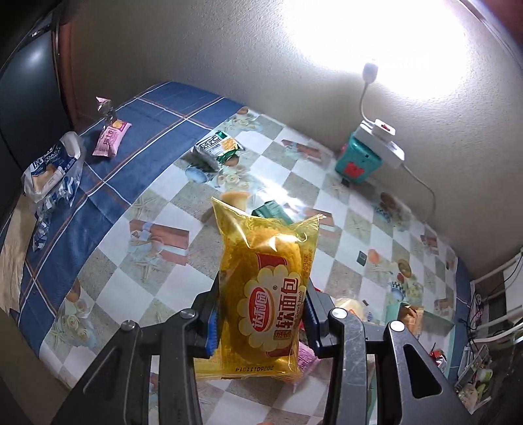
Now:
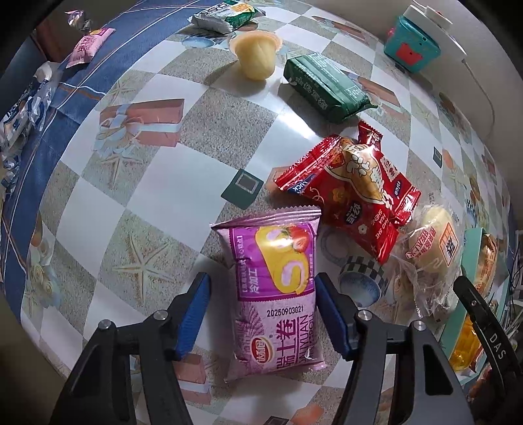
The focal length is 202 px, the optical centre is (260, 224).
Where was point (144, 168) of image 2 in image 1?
[166, 275]
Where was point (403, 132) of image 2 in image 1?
[331, 248]
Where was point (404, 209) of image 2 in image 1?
hidden
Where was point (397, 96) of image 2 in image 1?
[333, 217]
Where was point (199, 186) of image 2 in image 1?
[199, 291]
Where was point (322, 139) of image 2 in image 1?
hidden
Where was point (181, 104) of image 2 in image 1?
[187, 235]
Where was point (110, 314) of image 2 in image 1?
hidden
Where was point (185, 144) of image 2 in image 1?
[191, 265]
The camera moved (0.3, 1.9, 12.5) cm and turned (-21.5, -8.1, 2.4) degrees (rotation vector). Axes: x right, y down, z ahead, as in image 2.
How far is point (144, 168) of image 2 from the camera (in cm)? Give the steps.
Match in image 1: (166, 275)
Lens distortion: too large to triangulate
Estimated depth ≈ 12.7 cm
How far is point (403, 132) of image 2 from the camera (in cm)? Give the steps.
Match in image 1: (331, 248)
Lens distortion: too large to triangulate
Estimated depth ≈ 16.3 cm
